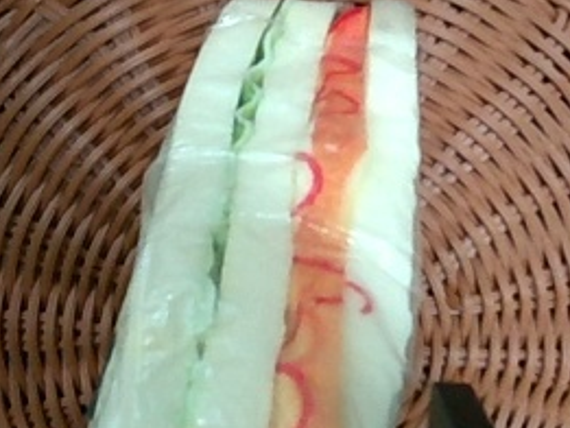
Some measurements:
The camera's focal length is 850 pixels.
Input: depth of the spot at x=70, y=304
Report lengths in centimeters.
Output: 22.8cm
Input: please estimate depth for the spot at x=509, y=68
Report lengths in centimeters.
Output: 22.3cm
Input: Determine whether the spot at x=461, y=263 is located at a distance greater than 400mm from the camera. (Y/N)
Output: N
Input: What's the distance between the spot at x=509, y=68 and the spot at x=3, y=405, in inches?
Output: 6.4in
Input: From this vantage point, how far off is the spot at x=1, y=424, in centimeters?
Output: 23.2cm
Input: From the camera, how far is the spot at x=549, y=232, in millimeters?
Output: 230mm
